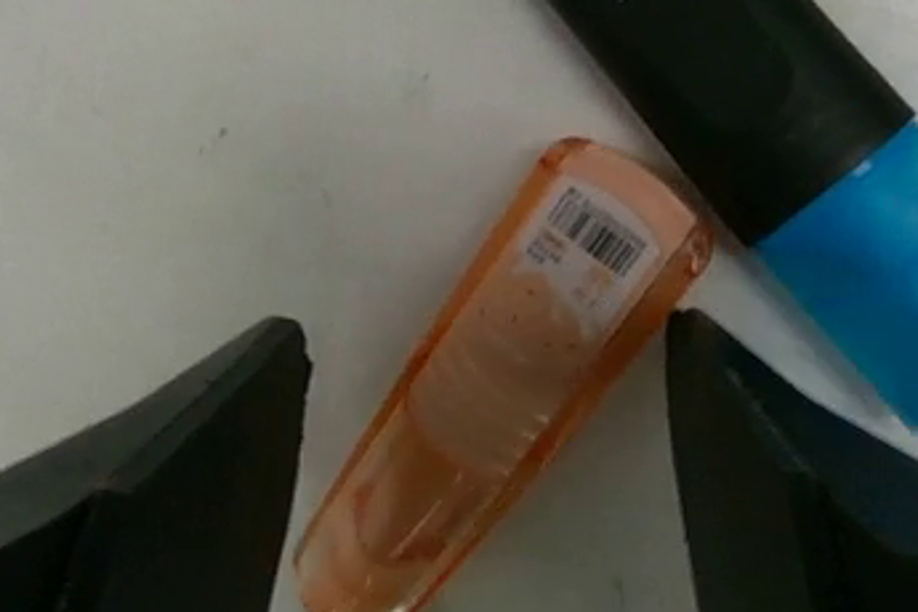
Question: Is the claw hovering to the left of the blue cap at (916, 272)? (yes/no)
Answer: yes

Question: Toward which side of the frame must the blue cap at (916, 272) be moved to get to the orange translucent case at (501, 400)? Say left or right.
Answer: left

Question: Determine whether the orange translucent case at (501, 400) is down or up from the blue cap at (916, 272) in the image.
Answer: down

